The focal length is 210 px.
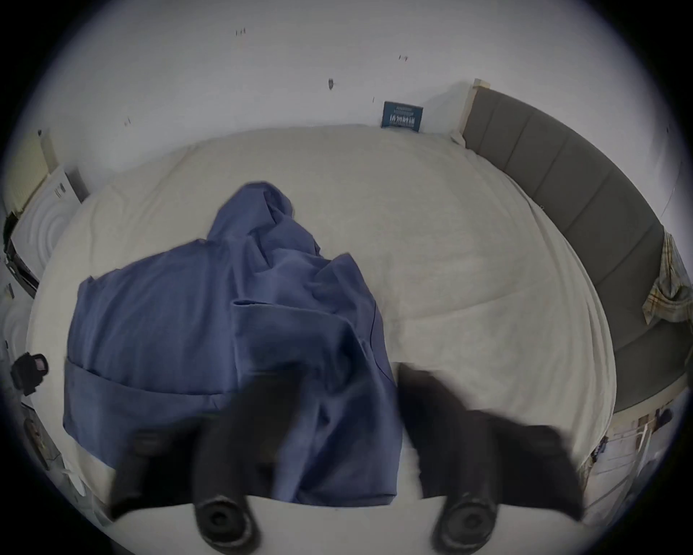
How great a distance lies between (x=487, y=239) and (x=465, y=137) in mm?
664

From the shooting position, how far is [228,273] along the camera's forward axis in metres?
0.228

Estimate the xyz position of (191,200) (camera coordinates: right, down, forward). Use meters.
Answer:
(-0.333, -0.166, 0.339)

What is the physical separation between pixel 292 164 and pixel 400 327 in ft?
1.387

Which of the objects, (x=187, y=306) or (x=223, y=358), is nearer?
(x=223, y=358)

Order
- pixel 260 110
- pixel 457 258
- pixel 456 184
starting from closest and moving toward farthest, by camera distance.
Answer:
1. pixel 457 258
2. pixel 456 184
3. pixel 260 110

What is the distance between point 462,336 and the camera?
224 millimetres

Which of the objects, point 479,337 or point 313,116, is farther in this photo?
point 313,116

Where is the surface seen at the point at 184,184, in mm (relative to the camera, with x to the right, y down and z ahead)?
(-411, -236, 380)

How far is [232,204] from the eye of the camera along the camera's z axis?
0.254 meters

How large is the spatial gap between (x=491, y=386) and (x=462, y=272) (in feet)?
0.547

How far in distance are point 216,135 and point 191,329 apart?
0.877 m

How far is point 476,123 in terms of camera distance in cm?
55.3

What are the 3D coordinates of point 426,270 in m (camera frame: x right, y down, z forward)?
(0.112, -0.010, 0.273)

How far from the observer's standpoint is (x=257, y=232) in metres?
0.240

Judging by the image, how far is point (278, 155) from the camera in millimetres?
461

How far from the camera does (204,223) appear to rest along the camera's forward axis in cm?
30.2

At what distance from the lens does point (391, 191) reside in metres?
0.374

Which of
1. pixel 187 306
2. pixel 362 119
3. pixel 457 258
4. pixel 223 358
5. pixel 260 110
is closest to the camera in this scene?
pixel 223 358

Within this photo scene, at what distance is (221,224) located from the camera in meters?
0.250

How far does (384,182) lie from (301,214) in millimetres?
193

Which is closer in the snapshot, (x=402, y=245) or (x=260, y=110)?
(x=402, y=245)

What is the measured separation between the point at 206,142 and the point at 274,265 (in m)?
0.777
